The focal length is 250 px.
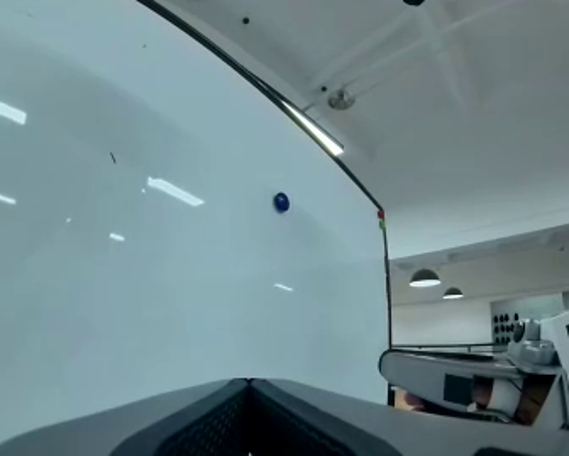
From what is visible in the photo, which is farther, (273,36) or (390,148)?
(390,148)

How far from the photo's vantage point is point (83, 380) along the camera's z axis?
14.0 cm

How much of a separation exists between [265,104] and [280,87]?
2241 millimetres

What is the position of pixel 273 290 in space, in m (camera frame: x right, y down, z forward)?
(-0.014, 0.084, 0.336)

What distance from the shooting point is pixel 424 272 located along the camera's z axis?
14.414 feet

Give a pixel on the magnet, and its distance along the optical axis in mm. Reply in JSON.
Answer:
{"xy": [278, 204], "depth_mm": 380}

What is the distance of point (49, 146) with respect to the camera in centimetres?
15.9

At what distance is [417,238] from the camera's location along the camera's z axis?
2.973 m

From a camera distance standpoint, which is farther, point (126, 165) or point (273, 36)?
point (273, 36)

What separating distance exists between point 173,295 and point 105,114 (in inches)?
7.50

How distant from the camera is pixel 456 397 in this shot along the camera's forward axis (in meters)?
0.140

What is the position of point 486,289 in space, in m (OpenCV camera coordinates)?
(5.943, 1.630, 6.396)

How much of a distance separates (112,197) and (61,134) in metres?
0.073

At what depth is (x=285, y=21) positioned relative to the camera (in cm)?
195.0

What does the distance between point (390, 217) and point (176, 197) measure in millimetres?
3376

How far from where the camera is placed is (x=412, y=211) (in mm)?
3104

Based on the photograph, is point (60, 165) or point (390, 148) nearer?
point (60, 165)

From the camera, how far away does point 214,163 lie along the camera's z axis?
0.303 metres
